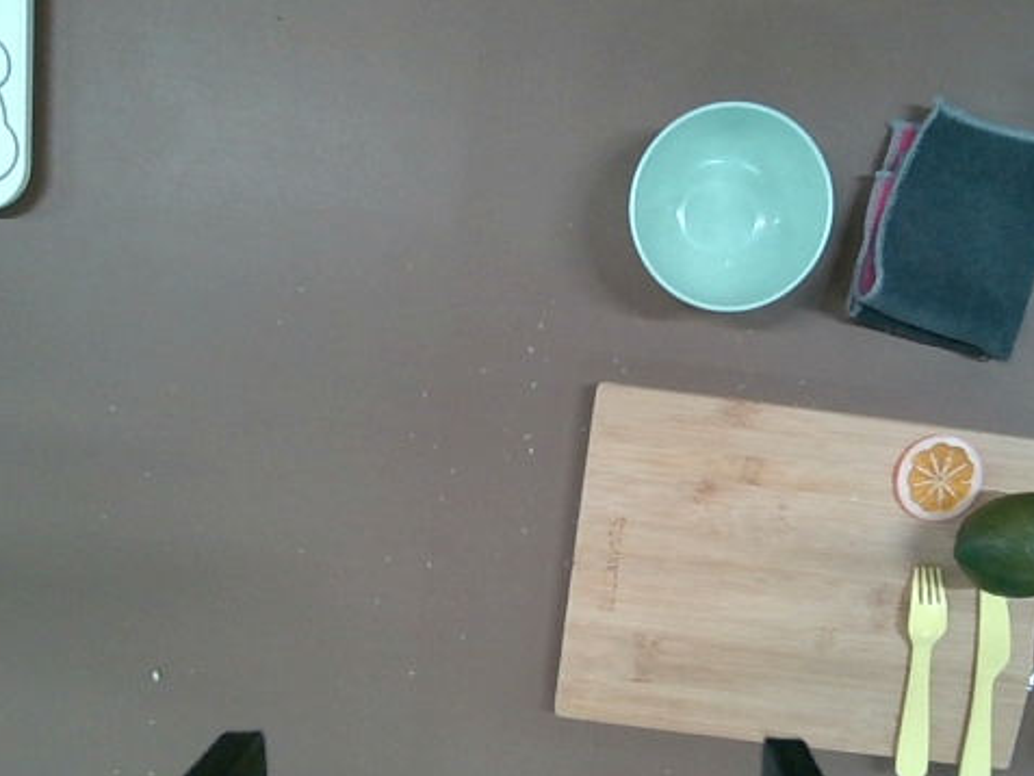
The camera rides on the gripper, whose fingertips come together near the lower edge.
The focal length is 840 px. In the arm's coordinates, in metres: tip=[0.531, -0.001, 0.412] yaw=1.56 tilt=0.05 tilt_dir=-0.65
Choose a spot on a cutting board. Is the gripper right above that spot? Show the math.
Cutting board: pixel (809, 566)
Where the gripper would land: (572, 447)
Gap right in the image ≈ 0.161 m
Gap up in the image ≈ -0.082 m
Image right, in the arm's axes = (cos(yaw), sin(yaw)) = (cos(1.56), sin(1.56)) = (0.011, 1.000)
Image up, in the arm's axes = (-sin(yaw), cos(yaw)) = (-1.000, 0.011)
Move = gap right × image right + gap up × image up = 0.161 × (0.011, 1.000) + (-0.082) × (-1.000, 0.011) = (0.084, 0.160) m
Target = tip + move = (0.531, -0.001) + (0.084, 0.160) = (0.615, 0.159) m
Distance to move = √(0.084² + 0.160²) = 0.181 m
Lined up (within 0.02 m)? 0.181 ≥ 0.02, so no
